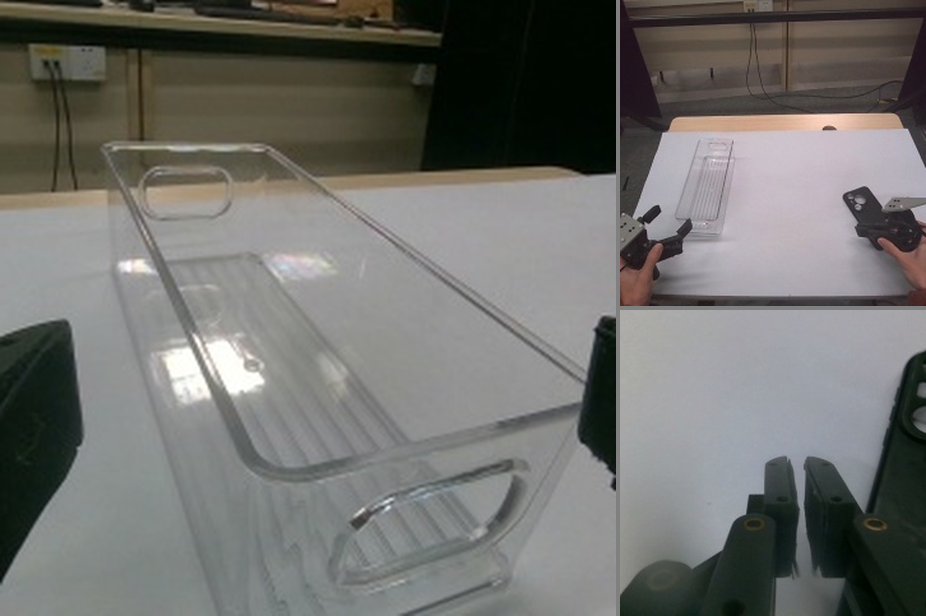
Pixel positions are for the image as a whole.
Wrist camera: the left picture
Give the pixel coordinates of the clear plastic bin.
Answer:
(309,373)

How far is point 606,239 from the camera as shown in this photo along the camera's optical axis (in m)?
0.480

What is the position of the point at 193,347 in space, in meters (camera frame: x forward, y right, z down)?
(0.139, -0.029, 0.010)

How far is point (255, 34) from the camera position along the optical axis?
1.144m

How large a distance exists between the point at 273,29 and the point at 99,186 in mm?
637

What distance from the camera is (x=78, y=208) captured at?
0.400 meters

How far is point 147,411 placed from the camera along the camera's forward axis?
0.779ft

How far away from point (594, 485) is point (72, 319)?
25.3 cm

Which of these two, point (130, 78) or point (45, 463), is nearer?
point (45, 463)

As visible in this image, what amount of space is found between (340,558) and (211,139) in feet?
5.265

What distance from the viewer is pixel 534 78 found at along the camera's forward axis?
1447mm

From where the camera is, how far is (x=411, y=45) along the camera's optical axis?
1.351m

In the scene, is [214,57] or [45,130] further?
[214,57]

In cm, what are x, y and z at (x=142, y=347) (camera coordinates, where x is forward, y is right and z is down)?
(25.6, -7.8, 1.9)

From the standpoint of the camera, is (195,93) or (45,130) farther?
(195,93)

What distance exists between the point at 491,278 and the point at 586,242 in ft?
0.450

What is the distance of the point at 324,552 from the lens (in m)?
0.133

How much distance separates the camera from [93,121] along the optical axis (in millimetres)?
1404
